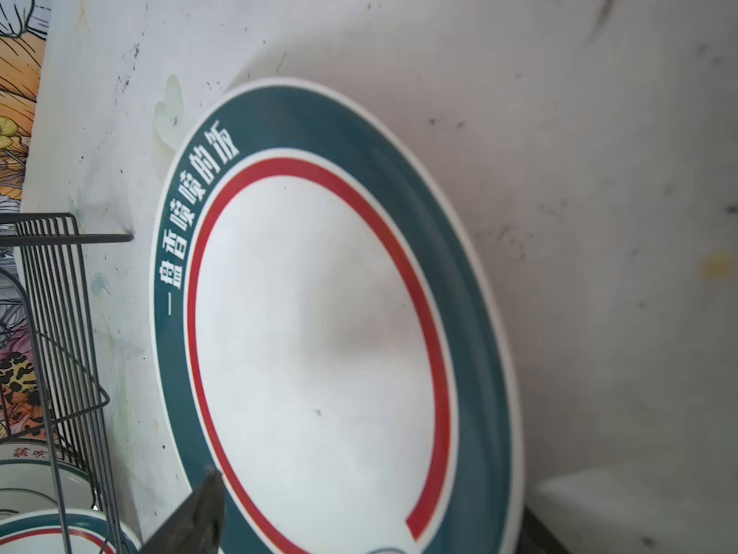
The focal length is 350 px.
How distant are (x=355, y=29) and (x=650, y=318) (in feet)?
0.330

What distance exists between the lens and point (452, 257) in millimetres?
75

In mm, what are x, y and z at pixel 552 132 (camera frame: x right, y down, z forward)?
(39, -28, 78)

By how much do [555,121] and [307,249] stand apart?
3.00 inches

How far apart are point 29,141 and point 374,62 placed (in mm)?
469

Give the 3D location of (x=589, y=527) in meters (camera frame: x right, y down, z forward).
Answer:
(0.051, 0.055, 0.081)

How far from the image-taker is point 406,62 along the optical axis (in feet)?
0.314

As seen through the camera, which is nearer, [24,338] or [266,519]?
[266,519]

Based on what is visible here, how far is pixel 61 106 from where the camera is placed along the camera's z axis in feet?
0.915

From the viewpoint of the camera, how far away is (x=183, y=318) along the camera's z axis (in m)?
0.168

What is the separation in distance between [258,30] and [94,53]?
176 mm

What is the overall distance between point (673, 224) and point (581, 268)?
1.6 cm

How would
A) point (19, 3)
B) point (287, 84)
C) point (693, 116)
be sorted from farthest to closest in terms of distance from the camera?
point (19, 3)
point (287, 84)
point (693, 116)

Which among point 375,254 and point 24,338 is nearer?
point 375,254

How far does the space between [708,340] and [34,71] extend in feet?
1.565

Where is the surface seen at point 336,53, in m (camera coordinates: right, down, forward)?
(-0.010, -0.064, 0.109)

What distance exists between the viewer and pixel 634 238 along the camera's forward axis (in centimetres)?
7.1

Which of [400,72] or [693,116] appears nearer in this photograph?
[693,116]

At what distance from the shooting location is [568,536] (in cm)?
8.4

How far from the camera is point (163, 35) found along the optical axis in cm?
16.9

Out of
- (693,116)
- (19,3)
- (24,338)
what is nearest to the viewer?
(693,116)

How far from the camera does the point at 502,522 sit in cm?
7.4

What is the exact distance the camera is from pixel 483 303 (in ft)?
0.233
